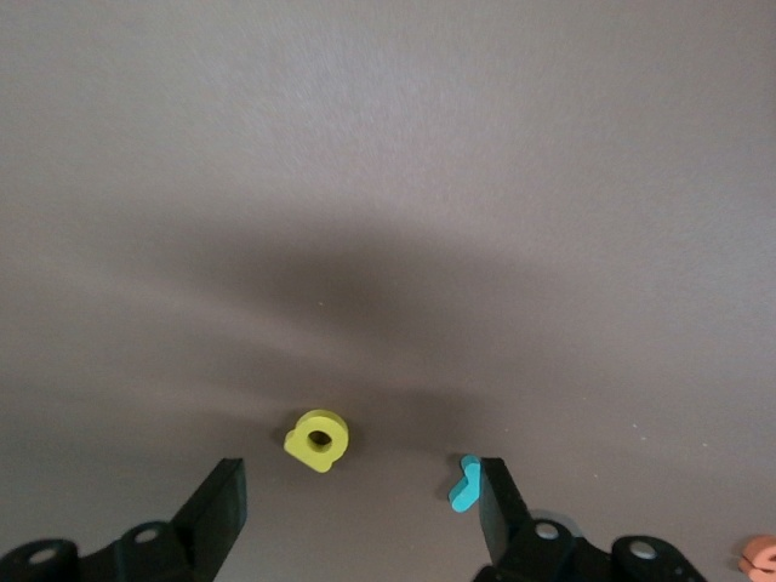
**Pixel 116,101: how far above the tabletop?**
0.0 cm

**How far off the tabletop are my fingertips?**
5.0 cm

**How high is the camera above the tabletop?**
19.6 cm

